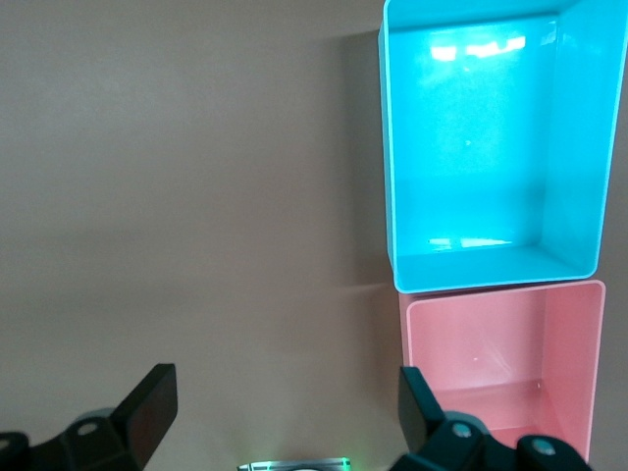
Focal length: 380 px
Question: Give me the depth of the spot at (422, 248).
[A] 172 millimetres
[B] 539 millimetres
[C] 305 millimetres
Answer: B

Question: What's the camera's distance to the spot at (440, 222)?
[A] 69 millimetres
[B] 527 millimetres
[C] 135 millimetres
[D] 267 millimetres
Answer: B

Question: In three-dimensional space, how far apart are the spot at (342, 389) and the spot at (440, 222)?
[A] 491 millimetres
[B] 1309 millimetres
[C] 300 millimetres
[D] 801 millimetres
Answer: C

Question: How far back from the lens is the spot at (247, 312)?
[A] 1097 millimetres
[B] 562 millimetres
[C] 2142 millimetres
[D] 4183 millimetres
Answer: B

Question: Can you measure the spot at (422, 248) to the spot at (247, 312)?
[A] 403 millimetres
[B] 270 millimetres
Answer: B

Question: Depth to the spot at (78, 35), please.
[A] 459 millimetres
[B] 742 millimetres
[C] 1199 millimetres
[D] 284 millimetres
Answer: A

